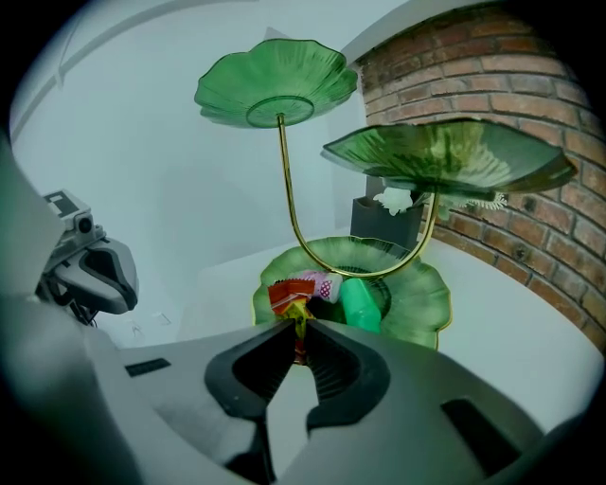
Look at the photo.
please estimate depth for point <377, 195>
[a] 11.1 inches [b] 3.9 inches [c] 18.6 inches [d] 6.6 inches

a

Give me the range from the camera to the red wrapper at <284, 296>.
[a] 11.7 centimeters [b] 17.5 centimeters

a

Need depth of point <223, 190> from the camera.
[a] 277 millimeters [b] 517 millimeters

b

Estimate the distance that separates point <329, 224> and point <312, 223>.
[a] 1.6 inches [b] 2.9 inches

b

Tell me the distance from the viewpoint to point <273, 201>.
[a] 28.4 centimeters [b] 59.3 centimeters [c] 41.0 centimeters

b

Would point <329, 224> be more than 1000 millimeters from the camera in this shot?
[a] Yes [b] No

b

